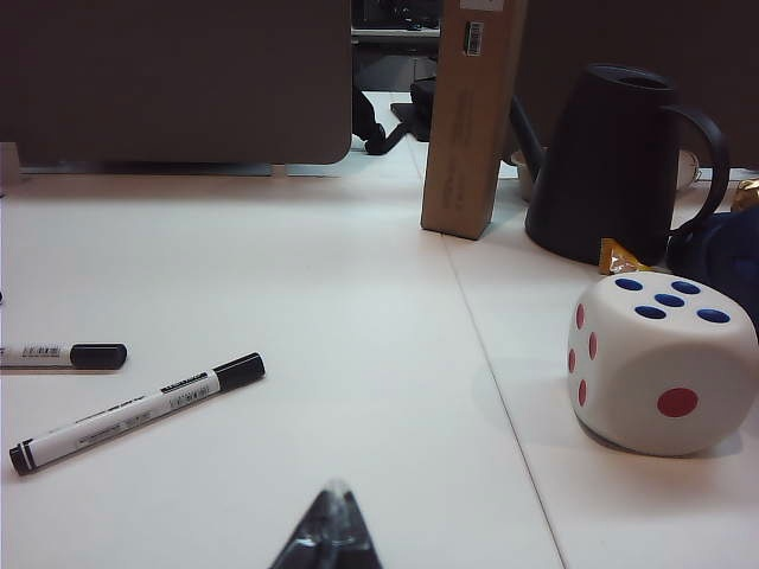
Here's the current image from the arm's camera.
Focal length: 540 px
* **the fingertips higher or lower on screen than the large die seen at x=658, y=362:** lower
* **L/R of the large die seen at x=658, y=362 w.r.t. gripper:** right
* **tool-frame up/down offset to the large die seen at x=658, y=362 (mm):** 103 down
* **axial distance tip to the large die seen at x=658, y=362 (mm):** 163
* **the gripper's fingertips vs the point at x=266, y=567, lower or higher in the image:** higher
